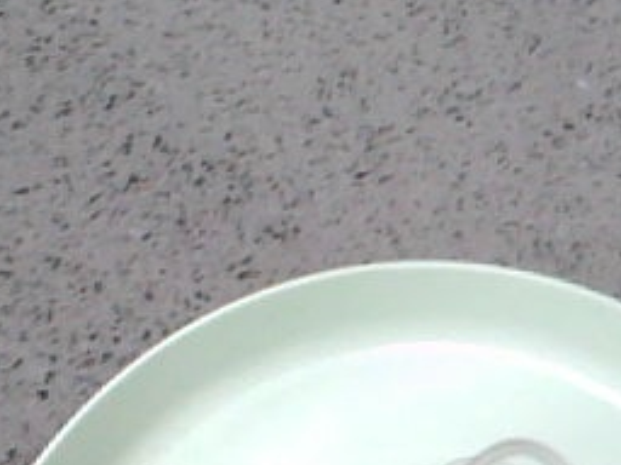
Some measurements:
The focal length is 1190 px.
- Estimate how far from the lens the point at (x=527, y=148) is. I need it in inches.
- 11.3 inches
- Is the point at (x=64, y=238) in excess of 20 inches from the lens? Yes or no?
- No
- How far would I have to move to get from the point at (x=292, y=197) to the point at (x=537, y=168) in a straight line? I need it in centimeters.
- 6.0 centimeters
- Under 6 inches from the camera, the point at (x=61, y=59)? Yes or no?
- No
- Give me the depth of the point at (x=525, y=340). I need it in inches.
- 10.1 inches
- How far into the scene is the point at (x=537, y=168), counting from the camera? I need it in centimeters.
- 28.3 centimeters
